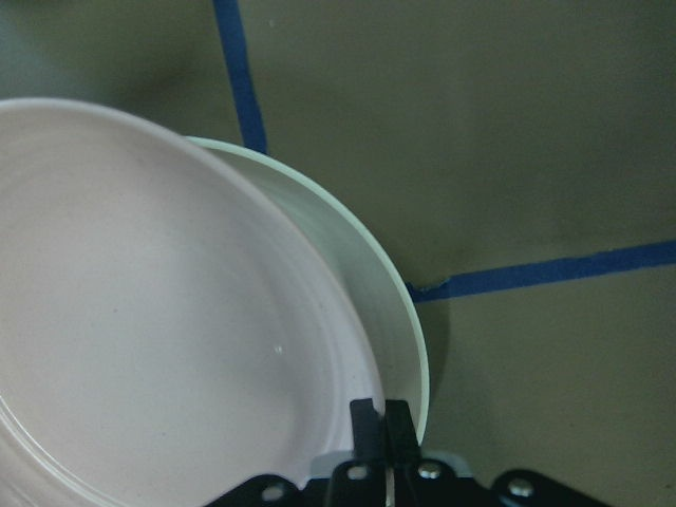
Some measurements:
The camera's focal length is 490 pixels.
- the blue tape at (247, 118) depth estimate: 20.5 centimetres.
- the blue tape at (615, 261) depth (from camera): 20.0 centimetres.
